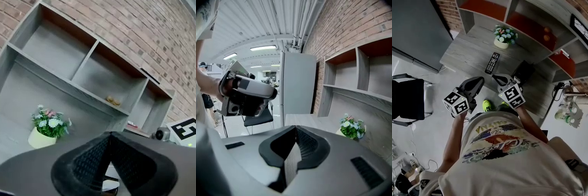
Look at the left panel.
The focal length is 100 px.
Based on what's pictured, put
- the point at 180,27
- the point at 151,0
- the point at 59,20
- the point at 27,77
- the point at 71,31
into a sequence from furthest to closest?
the point at 180,27, the point at 151,0, the point at 27,77, the point at 71,31, the point at 59,20

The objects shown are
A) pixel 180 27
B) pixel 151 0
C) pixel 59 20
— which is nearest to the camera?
pixel 59 20

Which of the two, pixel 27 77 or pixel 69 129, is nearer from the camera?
pixel 27 77

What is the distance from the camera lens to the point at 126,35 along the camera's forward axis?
0.553m

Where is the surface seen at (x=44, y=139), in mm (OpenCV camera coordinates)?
(-234, 186, 428)

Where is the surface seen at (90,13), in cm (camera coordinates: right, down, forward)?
(-5.6, -48.2, 48.2)

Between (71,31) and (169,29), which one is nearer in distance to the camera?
(71,31)

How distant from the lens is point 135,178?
65 mm

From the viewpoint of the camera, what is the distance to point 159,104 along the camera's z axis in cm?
62.8

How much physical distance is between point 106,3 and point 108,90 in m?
0.557

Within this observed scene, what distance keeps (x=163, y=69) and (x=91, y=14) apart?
633 millimetres

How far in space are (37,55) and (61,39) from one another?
0.481 feet

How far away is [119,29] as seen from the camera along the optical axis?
0.537 m

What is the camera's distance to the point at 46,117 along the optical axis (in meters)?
0.437

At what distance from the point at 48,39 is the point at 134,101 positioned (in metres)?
0.538

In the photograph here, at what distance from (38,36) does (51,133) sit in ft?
1.543

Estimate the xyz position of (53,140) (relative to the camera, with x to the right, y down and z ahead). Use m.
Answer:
(-0.204, 0.197, 0.455)

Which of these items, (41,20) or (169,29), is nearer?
(41,20)

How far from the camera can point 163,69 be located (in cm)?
66.1

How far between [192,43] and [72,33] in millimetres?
1174

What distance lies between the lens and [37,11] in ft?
1.072

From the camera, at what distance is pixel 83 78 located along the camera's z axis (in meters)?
0.532

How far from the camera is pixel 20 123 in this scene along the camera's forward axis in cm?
48.7
